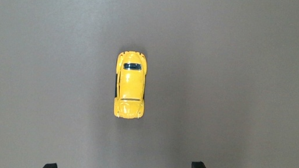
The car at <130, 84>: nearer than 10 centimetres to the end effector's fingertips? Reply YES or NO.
NO
